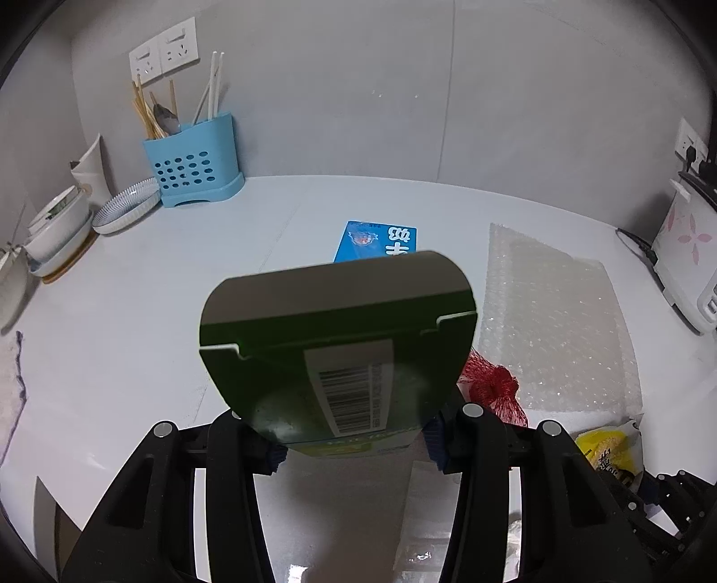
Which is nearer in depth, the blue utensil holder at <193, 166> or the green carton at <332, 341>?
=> The green carton
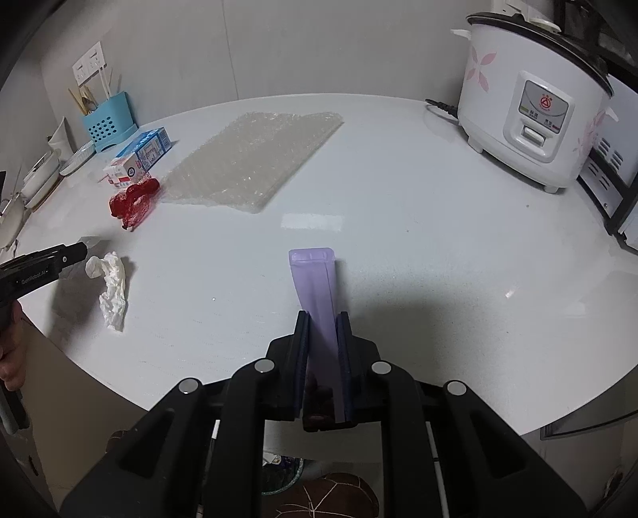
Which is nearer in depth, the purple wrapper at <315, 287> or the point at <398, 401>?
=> The point at <398, 401>
